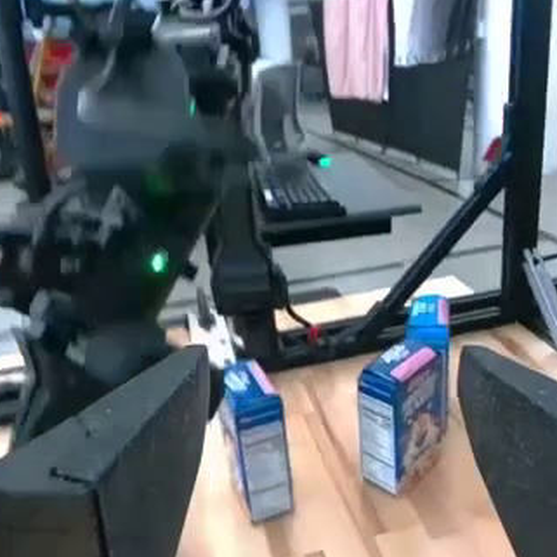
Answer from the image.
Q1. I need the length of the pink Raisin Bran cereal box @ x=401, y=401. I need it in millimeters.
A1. 130mm

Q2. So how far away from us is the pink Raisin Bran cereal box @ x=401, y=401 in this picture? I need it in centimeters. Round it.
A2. 47cm

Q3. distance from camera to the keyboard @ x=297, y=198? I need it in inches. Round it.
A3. 44in

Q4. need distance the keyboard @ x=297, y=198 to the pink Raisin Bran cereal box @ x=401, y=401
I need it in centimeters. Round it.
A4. 70cm

